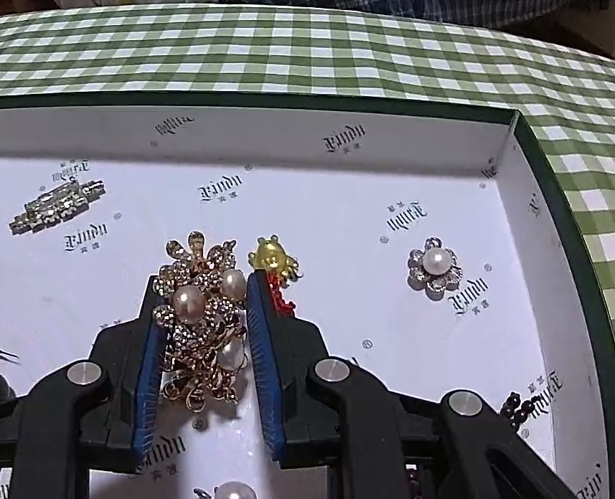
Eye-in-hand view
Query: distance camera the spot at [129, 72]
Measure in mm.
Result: 254
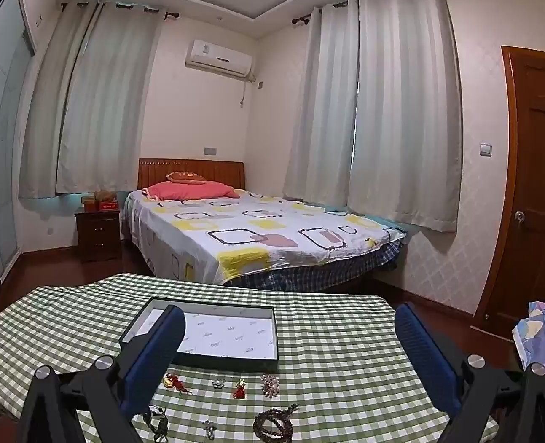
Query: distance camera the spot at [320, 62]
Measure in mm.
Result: 2132
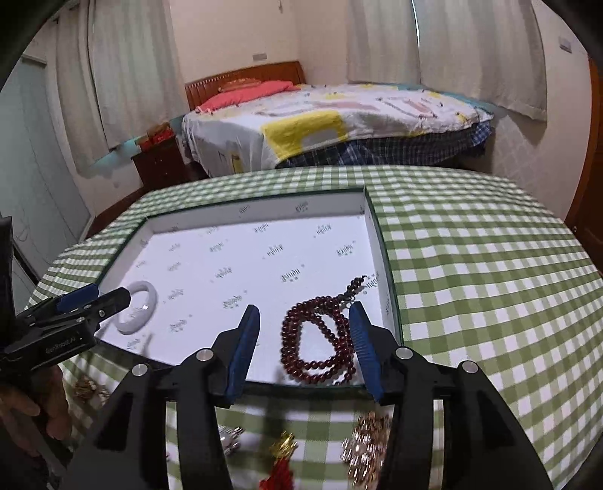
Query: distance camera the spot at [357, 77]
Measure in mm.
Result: 1565
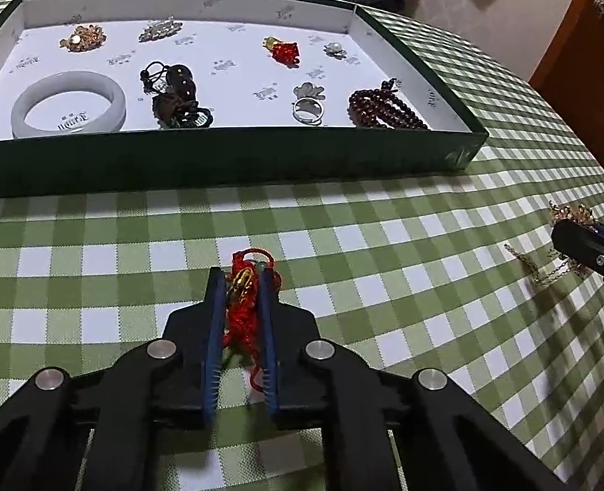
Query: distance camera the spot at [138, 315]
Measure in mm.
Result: 124
